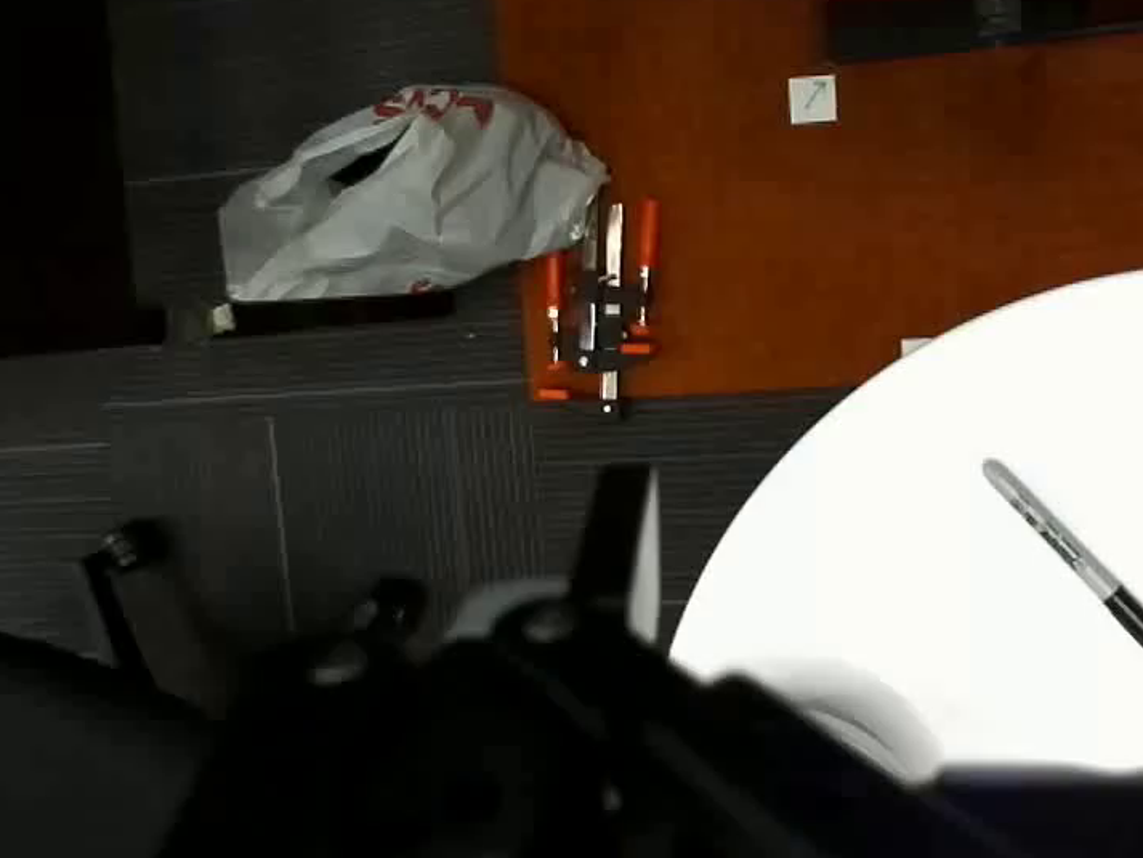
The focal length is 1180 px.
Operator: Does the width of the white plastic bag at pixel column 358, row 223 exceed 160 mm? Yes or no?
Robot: yes
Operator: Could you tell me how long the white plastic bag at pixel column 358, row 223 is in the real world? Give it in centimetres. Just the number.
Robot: 44.8
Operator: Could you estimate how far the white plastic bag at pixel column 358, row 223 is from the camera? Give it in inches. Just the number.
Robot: 50.4
